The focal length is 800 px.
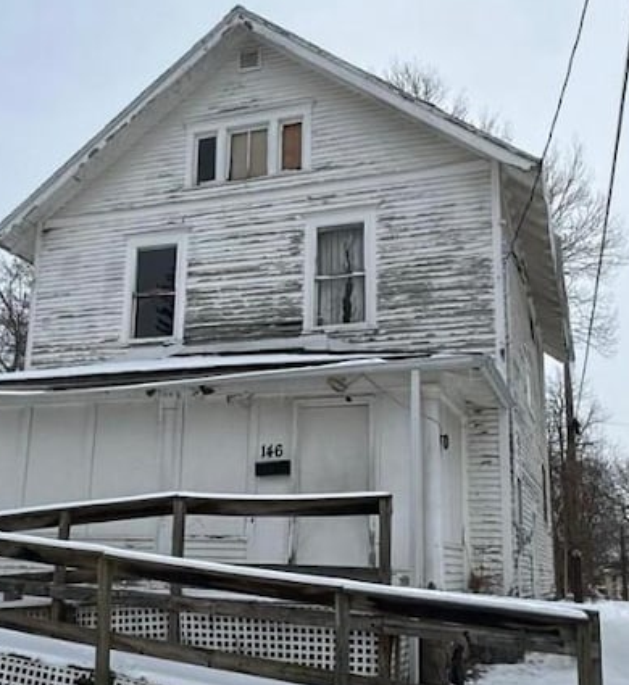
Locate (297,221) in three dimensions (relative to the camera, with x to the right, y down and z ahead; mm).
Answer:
(-245, -1857, 12418)

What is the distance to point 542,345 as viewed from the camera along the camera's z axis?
1891 centimetres

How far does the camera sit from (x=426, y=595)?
202 inches

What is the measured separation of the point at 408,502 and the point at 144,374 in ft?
12.4

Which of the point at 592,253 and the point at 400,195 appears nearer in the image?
the point at 400,195

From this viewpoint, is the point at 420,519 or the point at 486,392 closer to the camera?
the point at 420,519

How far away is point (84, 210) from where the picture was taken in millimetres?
13966

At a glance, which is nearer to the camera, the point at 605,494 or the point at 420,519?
the point at 420,519

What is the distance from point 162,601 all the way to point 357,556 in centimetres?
383

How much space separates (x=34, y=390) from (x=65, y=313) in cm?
298

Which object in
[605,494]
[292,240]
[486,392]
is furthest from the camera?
[605,494]

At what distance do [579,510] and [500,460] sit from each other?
11516 mm

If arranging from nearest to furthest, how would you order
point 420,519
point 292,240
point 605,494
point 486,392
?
point 420,519
point 486,392
point 292,240
point 605,494

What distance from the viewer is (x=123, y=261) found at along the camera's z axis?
527 inches

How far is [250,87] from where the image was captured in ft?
43.8

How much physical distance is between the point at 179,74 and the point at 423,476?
25.9 ft

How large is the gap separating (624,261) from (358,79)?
17354 millimetres

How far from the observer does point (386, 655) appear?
634 centimetres

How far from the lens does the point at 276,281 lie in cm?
1229

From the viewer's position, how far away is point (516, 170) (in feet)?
36.3

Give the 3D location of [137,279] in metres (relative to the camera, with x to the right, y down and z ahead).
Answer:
(-2.85, -1.02, 13.36)

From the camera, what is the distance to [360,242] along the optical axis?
12.1 meters

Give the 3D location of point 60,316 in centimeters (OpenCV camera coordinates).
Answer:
(-413, -41, 1350)
